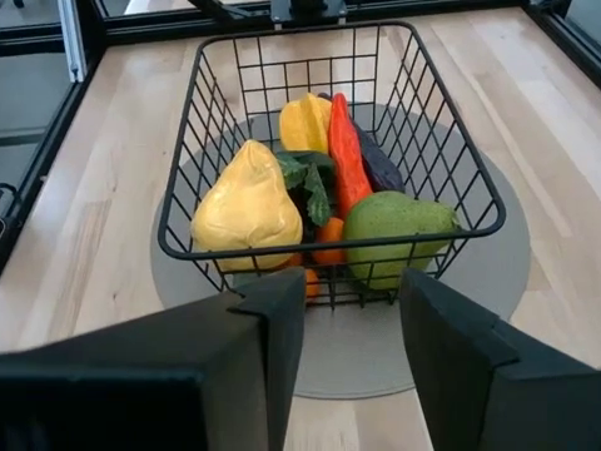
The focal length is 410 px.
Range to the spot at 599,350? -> That's 12.2 inches.
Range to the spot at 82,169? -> That's 19.6 inches.
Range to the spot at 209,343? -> That's 1.9 inches.
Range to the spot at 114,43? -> That's 27.7 inches.
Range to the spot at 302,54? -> That's 24.6 inches.
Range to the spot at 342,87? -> That's 22.1 inches.
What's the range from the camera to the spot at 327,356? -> Around 12.3 inches.
